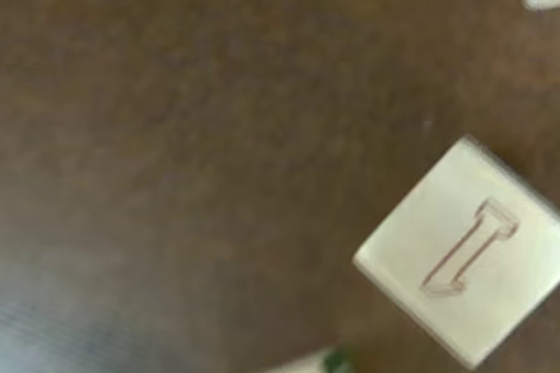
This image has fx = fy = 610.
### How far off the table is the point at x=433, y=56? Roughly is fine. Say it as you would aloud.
zero centimetres

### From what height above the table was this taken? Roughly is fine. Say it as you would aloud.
fifteen centimetres

